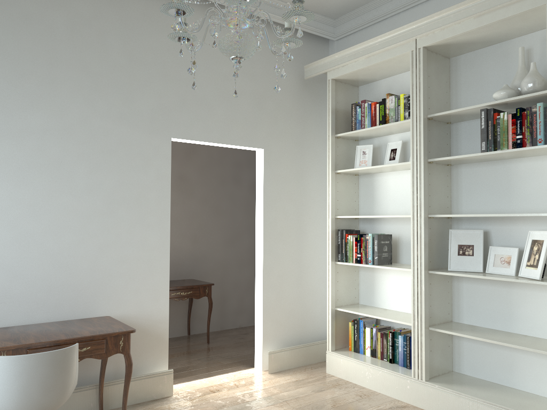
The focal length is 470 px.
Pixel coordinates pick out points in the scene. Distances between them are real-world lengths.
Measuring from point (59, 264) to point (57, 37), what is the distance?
5.17 ft

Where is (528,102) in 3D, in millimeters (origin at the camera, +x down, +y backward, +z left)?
(-661, -3044, -1636)

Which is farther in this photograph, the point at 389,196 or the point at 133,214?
the point at 389,196

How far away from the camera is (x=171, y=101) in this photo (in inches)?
149

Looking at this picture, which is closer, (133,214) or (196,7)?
(133,214)

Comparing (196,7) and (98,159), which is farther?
(196,7)

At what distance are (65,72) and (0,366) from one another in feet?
6.69

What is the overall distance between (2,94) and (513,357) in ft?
12.7

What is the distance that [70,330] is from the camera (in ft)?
9.46

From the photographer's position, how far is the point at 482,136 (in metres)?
3.14

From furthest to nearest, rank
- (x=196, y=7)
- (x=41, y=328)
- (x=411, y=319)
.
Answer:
(x=196, y=7), (x=411, y=319), (x=41, y=328)

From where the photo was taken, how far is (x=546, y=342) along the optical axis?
3009mm

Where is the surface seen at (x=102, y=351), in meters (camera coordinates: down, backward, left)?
(0.87, -2.81, 1.01)

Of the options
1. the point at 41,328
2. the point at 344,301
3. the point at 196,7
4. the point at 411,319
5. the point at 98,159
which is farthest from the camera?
the point at 344,301

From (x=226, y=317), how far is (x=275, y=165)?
2.40 meters

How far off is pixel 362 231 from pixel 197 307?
2361 mm

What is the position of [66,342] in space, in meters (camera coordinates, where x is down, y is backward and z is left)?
(0.78, -2.70, 1.18)

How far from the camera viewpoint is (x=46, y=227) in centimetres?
322

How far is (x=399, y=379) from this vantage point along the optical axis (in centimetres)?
356

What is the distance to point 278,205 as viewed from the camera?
440 centimetres

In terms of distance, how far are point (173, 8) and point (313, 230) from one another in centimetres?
318

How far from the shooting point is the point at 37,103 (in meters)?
3.21

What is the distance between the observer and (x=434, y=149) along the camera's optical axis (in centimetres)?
357
